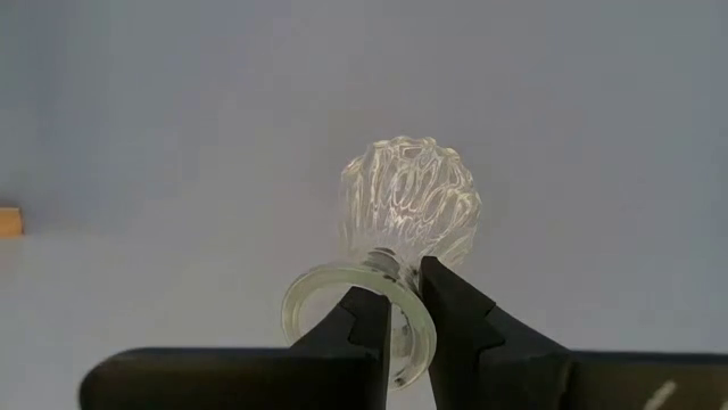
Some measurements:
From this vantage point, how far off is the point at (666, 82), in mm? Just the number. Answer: 173
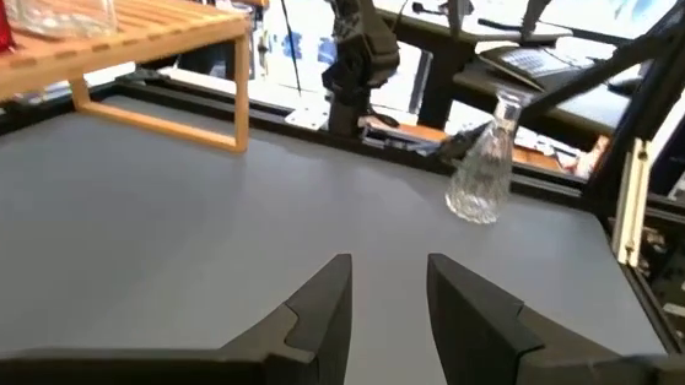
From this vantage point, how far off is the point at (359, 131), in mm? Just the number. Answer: 576
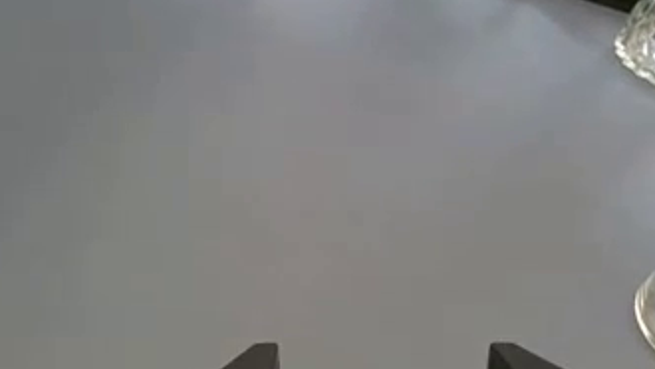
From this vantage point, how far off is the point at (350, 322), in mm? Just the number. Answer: 233
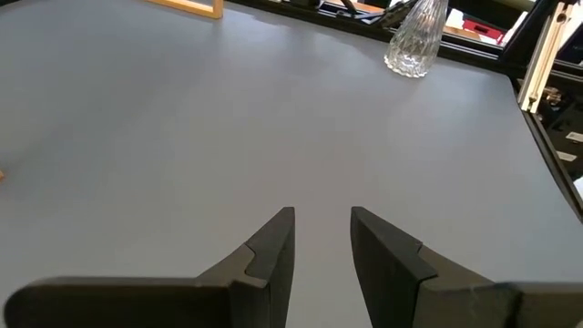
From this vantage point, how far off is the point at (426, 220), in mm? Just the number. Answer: 251
